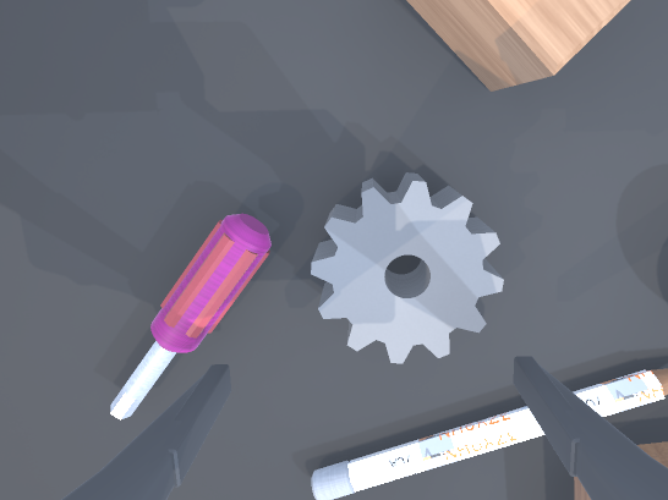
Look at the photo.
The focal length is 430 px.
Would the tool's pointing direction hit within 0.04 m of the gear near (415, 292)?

yes

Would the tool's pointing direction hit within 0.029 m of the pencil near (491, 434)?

no

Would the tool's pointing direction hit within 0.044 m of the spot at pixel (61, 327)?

no

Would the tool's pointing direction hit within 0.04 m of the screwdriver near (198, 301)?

no

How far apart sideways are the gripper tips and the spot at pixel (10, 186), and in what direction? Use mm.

left: 113 mm

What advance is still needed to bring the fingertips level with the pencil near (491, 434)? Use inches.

0.6 in

